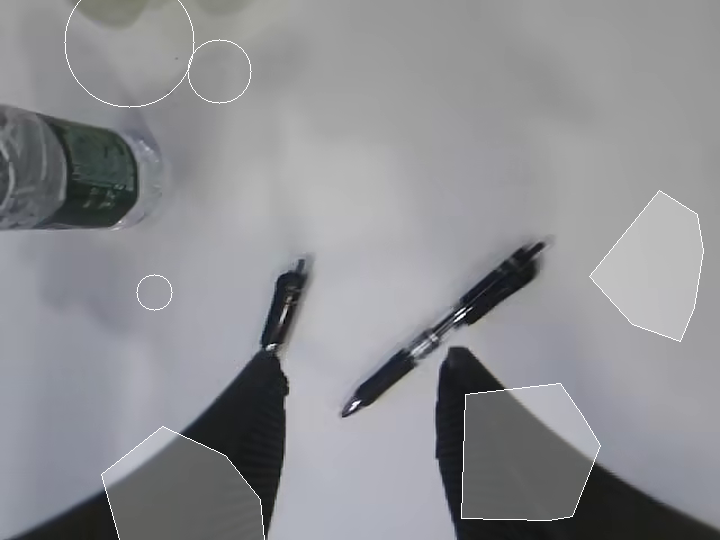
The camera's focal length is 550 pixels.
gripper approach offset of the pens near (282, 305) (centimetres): 17.5
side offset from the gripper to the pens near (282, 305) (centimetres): left: 3.9
